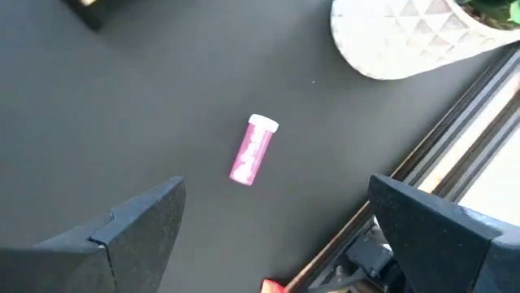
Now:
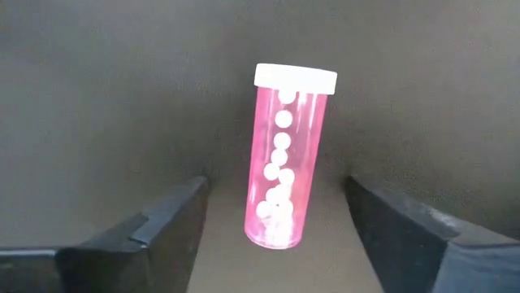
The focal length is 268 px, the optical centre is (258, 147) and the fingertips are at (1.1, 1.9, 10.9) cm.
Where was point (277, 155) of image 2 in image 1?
[248, 151]
